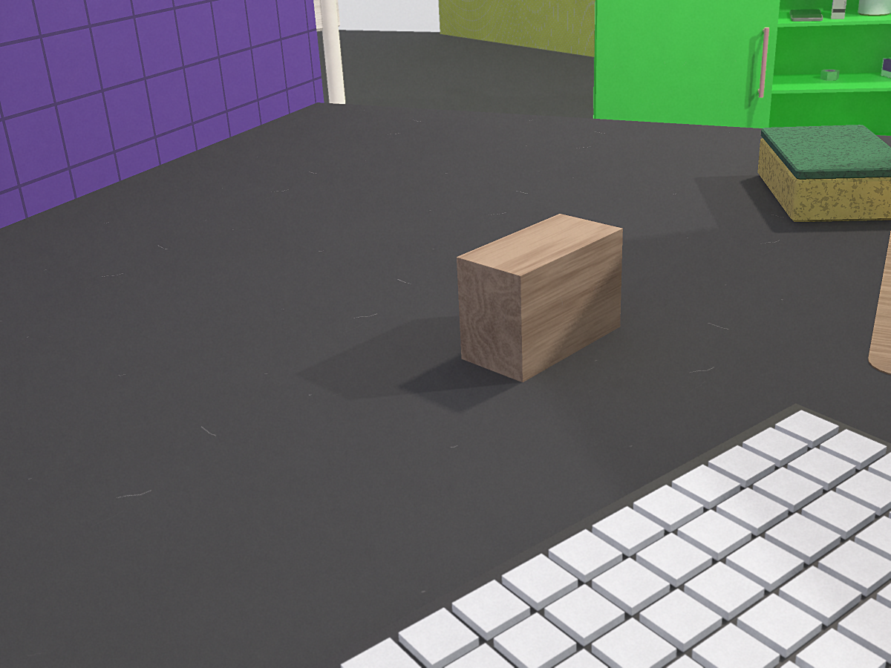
**Question:** What is the distance between the camera and the block at (539, 295)?
A. 0.261 m
B. 0.437 m
**Answer:** B. 0.437 m

**Question:** Checking: how far is the sponge at (827, 172) from the block at (539, 295)?
A. 0.066 m
B. 0.132 m
C. 0.033 m
D. 0.261 m
**Answer:** D. 0.261 m

**Question:** Check: the sponge at (827, 172) nearer than 0.39 m to camera?
A. No
B. Yes
**Answer:** A. No

**Question:** How far away does the spot at (195, 143) sit from the point where this was shot?
A. 0.855 m
B. 1.768 m
C. 0.413 m
D. 0.200 m
**Answer:** A. 0.855 m

**Question:** Please tell me the depth of the spot at (528, 378) as seen from the camera.
A. 0.447 m
B. 0.741 m
**Answer:** A. 0.447 m

